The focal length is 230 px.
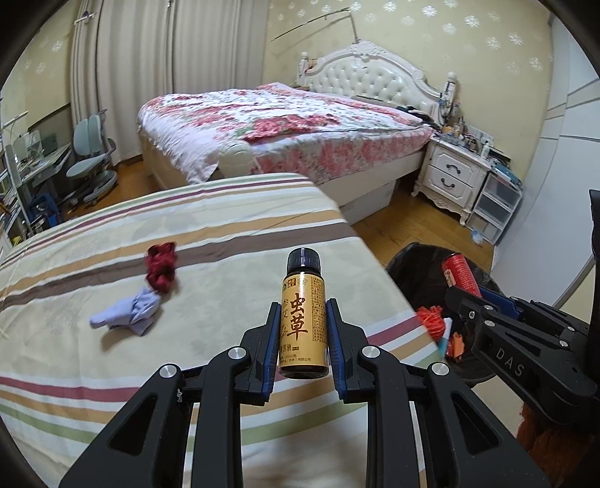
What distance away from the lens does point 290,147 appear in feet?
2.136

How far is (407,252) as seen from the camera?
14.78 inches

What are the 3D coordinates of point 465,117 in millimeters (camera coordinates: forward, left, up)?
(1402, -1460, 1209)

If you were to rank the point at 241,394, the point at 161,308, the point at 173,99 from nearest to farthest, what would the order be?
the point at 241,394 → the point at 161,308 → the point at 173,99

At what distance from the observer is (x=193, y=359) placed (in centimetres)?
15.1

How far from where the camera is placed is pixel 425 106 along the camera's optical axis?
1570 mm

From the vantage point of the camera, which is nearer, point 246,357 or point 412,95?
point 246,357

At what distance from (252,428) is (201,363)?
6.3 centimetres

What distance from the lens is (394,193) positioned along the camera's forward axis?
1.767m

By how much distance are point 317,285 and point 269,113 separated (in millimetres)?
931

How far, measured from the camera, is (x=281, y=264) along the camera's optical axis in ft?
0.771

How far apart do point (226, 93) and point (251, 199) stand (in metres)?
2.016

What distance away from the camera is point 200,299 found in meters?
0.194

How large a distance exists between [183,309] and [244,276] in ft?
0.223

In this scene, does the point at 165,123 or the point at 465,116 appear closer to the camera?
the point at 165,123

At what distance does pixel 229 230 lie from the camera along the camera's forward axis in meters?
0.268

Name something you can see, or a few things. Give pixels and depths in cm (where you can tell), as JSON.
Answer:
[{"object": "white nightstand", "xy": [453, 177], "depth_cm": 142.8}, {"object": "desk chair", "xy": [94, 169]}, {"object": "black cap", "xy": [303, 261], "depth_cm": 12.6}, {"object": "striped bed", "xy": [210, 233], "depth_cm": 26.1}, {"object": "dark red wad", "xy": [162, 265], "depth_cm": 19.1}, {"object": "crumpled lilac tissue", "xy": [129, 309], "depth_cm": 15.4}]

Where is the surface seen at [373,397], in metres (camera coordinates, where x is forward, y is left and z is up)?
(0.063, -0.024, -0.048)
